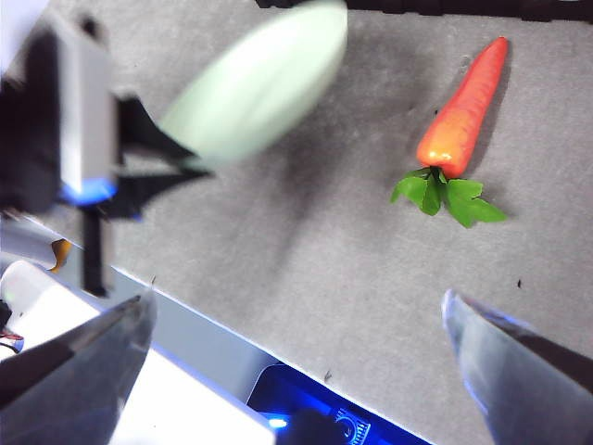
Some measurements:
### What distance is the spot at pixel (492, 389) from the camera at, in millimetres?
108 millimetres

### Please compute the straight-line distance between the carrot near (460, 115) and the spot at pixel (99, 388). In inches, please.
12.5 inches

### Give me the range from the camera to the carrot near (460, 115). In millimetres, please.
333 millimetres

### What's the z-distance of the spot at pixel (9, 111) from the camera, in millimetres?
215 millimetres

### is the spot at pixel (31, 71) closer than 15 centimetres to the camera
no

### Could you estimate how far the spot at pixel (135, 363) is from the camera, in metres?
0.115 metres

